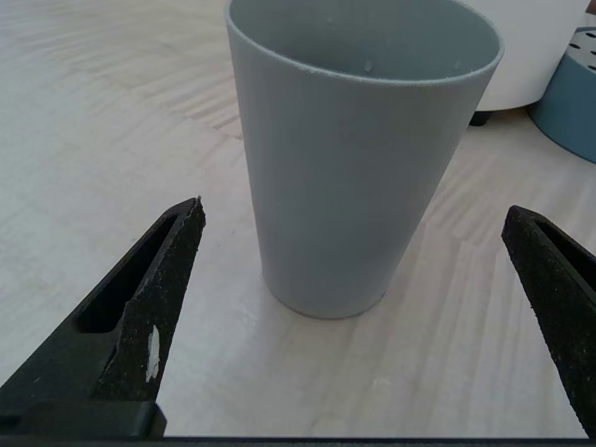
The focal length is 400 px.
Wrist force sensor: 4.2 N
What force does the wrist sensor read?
The wrist force sensor reads 4.2 N.
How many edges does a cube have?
Twelve edges
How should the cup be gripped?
Close the fingers gently on opposite sides of the cup and keep it upright, since its sides taper.
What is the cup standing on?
The cup is standing on a pale surface with a wood-like pattern.
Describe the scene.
A plain grey-green tapered cup stands upright on a pale wood-patterned surface, between two black gripper fingers. Behind it are part of a white object with a dark foot and part of a blue object with holes in its top.
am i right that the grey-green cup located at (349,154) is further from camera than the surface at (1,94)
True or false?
False
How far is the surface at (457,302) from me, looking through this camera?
The depth at the surface at (457,302) is 19.1cm.
